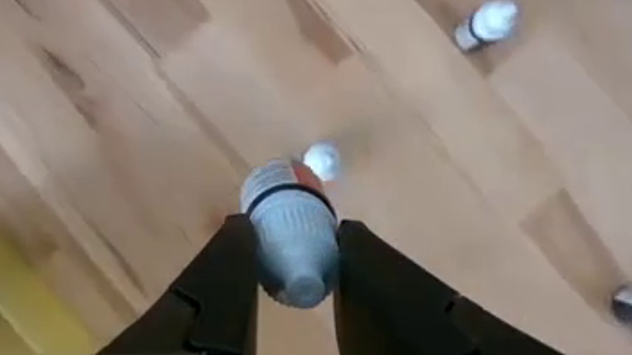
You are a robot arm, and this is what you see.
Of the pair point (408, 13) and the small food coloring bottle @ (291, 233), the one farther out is point (408, 13).
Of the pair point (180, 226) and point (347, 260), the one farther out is point (180, 226).
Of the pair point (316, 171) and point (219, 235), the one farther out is point (316, 171).
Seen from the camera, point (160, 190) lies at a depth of 30 cm.
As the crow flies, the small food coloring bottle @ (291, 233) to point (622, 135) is 28 cm.
